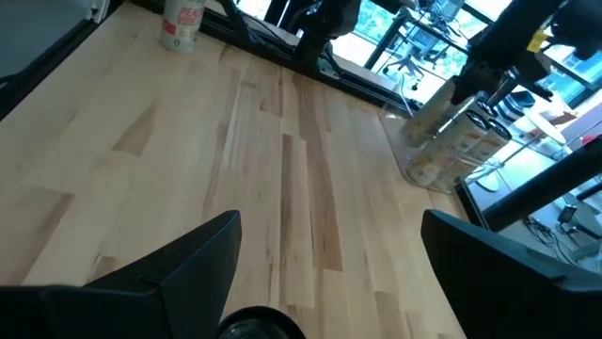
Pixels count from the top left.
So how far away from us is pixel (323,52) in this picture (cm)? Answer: 68.7 centimeters
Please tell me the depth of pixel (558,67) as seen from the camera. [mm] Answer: 3923 millimeters
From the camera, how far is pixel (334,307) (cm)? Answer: 35.5 centimeters
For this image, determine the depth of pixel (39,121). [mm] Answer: 332 millimeters
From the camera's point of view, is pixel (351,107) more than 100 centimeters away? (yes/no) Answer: no
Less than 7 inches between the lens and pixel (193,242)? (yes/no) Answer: yes
